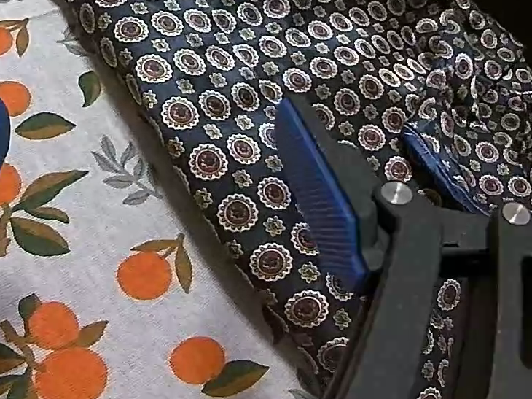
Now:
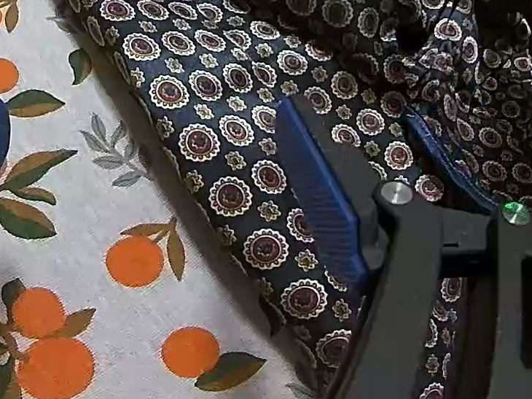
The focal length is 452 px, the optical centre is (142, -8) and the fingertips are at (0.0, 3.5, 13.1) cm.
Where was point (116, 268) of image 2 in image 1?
[126, 282]
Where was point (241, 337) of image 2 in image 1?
[246, 345]
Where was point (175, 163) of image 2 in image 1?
[186, 181]
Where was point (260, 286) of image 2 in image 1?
[264, 296]
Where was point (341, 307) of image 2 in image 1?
[341, 316]
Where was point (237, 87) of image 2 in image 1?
[245, 105]
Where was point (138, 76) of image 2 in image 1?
[150, 98]
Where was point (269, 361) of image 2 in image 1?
[272, 368]
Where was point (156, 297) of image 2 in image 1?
[165, 309]
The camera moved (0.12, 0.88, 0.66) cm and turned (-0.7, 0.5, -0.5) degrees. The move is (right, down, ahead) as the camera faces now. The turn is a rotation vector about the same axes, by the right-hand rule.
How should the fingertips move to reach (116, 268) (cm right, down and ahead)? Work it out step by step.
In image 1: (126, 282)
Lens distortion: too large to triangulate
Depth ≈ 13.9 cm
Right of the camera ≈ -0.9 cm
Down from the camera ≈ 9.8 cm
Offset = (right, down, depth) - fingertips = (-0.9, 9.8, 13.9) - (0.0, 3.5, 13.1) = (-0.9, 6.3, 0.8) cm
Would closing now pinch that exact spot? no
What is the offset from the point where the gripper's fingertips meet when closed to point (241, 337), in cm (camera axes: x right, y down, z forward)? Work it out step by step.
In image 1: (246, 345)
Lens distortion: too large to triangulate
Depth ≈ 12.3 cm
Right of the camera ≈ 3.5 cm
Down from the camera ≈ 12.3 cm
Offset = (right, down, depth) - fingertips = (3.5, 12.3, 12.3) - (0.0, 3.5, 13.1) = (3.5, 8.8, -0.8) cm
Would closing now pinch that exact spot? no
